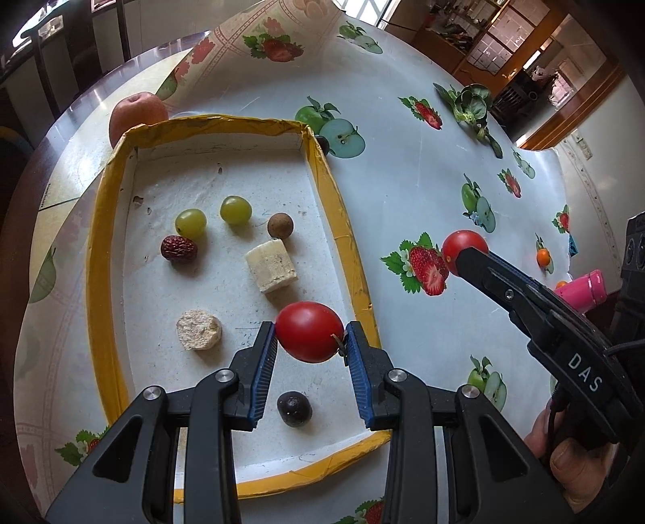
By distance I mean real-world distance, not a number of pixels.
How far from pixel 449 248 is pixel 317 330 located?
9.7 cm

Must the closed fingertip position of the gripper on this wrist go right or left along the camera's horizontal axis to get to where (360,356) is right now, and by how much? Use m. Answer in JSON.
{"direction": "right", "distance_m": 0.020}

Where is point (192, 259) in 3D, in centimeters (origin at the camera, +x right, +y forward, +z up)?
(-9.4, 18.5, 0.4)

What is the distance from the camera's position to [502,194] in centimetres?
35.0

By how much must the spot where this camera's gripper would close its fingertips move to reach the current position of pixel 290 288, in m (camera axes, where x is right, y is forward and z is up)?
(-0.015, 0.069, 0.016)

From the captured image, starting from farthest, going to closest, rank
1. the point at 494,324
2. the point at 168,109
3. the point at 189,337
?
the point at 494,324 > the point at 168,109 > the point at 189,337

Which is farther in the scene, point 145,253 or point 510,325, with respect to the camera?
point 510,325

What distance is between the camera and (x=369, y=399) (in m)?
0.071

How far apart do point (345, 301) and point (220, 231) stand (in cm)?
12.0

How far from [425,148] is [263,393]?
1.169 feet

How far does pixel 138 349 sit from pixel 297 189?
20.0 cm

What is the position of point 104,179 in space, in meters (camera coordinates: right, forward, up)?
(-0.159, 0.136, 0.066)

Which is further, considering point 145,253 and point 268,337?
point 145,253

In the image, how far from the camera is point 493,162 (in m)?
0.369

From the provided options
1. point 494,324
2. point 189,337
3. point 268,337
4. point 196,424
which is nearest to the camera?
point 196,424

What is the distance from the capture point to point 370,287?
0.223 m

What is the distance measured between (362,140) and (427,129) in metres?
0.129

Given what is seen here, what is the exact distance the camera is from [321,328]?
10.9 cm

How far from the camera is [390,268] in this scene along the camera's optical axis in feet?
0.777

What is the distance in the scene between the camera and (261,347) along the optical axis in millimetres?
98

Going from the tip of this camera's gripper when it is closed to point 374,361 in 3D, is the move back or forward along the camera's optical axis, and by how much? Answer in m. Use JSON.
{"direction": "back", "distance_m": 0.042}

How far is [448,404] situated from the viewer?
6.4 cm

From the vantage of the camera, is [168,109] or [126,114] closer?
[126,114]

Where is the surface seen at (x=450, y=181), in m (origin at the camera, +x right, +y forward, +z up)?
(0.205, 0.304, 0.120)

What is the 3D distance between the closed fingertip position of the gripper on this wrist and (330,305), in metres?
0.074

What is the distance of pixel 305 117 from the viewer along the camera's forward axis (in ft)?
0.867

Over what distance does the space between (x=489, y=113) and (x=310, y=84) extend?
472mm
